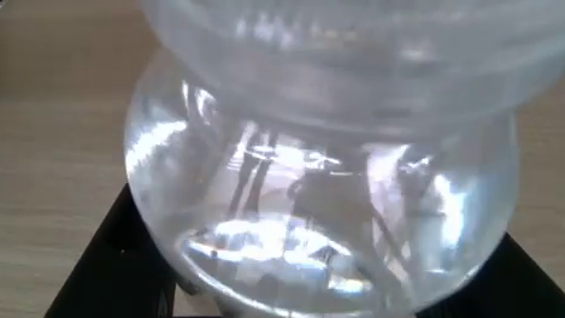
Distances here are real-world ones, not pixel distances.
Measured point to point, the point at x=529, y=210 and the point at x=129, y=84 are 0.322 meters apart.
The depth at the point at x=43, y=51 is 0.350 meters.
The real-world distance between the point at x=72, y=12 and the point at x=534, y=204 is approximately 0.425 meters.
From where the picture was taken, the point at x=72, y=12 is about 0.365 meters away.
